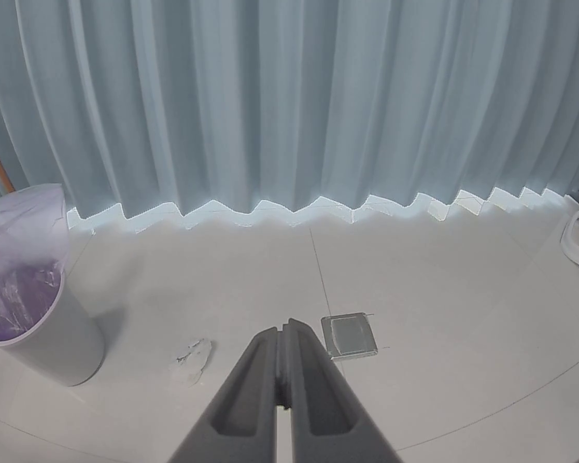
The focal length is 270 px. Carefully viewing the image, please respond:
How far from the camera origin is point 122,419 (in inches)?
17.51

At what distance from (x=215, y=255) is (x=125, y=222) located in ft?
1.34

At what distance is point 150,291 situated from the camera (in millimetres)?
697

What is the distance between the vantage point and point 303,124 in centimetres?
73.5

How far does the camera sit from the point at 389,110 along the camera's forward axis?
29.58 inches

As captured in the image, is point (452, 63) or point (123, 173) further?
point (123, 173)

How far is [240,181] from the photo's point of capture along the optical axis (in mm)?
839

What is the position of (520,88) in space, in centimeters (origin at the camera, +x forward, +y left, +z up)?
(66.1, -80.6, 46.0)

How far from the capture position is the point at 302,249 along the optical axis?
2.721 ft

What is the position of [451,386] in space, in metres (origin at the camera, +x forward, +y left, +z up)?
(0.499, -0.350, -0.348)

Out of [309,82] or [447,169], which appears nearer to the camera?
[309,82]

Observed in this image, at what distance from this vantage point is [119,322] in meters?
0.61

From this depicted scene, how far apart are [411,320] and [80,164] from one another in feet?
3.67

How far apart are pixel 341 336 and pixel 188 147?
0.69m

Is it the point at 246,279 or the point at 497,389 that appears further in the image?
the point at 246,279

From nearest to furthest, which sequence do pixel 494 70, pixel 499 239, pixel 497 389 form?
pixel 497 389
pixel 494 70
pixel 499 239

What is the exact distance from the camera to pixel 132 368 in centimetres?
53.2

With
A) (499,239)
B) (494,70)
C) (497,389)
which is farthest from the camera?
(499,239)

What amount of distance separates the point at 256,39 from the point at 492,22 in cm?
71.2

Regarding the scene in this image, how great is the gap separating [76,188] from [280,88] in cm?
78.0

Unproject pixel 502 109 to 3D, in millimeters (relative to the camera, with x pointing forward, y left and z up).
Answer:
(720, -748, 398)

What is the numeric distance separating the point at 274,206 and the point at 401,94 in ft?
1.90

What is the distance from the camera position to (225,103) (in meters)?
0.68
